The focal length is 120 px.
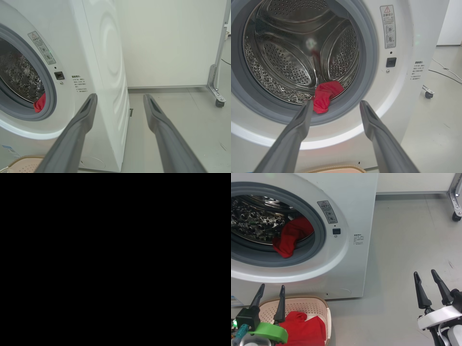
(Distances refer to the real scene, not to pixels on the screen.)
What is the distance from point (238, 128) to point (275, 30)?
411mm

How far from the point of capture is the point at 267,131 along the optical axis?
26.6 cm

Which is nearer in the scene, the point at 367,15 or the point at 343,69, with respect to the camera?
the point at 367,15

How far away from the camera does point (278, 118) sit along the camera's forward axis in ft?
0.85

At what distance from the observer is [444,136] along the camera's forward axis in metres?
0.65

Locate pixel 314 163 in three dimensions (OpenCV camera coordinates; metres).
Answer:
(-0.103, 0.250, 0.358)

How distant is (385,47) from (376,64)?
35 millimetres

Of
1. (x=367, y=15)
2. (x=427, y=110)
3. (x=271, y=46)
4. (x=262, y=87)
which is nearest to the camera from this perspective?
(x=367, y=15)

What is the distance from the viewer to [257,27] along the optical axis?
17.88 inches

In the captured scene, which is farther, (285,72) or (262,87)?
(285,72)

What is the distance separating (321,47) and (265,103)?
373 mm

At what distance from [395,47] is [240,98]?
0.32 m

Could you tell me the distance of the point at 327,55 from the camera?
0.57m

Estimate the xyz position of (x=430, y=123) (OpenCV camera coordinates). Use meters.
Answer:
(0.519, 0.233, 0.741)

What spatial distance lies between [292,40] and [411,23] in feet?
1.54

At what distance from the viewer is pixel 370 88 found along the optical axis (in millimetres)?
264

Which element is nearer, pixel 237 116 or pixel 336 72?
pixel 237 116

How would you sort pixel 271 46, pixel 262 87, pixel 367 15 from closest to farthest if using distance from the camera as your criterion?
1. pixel 367 15
2. pixel 262 87
3. pixel 271 46

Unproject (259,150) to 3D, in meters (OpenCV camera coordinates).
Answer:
(-0.222, 0.164, 0.273)

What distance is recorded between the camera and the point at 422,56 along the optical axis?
0.755ft

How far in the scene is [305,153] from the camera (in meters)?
0.32

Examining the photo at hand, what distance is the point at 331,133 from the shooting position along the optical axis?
12.04 inches

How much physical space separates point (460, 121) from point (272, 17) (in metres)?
1.16
